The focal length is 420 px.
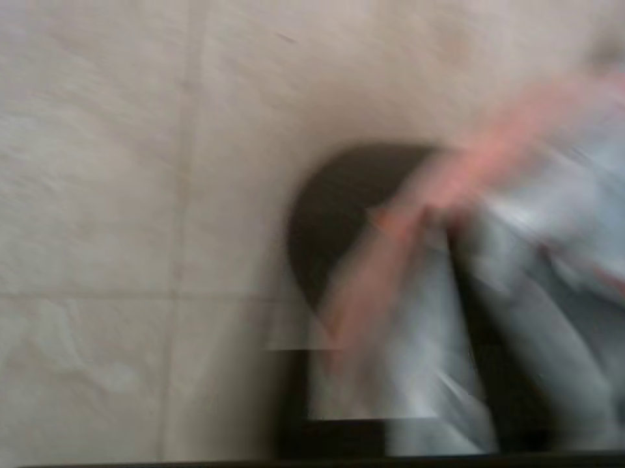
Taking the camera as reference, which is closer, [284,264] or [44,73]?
[44,73]

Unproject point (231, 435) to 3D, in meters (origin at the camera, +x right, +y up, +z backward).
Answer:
(-0.093, -0.231, -0.492)

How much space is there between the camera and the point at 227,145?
1.308 feet

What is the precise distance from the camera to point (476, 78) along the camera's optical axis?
455 millimetres

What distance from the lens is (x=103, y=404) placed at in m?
0.431

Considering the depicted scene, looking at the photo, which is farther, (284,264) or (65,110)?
(284,264)

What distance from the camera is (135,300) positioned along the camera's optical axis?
412 mm

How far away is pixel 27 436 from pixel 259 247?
279 mm

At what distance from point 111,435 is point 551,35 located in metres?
0.645

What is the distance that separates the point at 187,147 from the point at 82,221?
11.0 centimetres

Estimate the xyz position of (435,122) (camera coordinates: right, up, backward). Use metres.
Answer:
(0.132, 0.121, -0.454)

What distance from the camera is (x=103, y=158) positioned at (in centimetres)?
37.2

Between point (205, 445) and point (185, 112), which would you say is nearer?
point (185, 112)

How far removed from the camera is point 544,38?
1.536 feet

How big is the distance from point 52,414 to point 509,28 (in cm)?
60.9

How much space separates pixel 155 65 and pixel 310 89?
0.444ft

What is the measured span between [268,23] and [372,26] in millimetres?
101

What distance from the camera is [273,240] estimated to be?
0.438 m

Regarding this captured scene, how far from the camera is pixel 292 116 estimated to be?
408mm

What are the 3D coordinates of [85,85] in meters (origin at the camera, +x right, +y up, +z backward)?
(-0.181, 0.119, -0.354)

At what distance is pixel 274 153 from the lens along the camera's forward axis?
1.356 feet
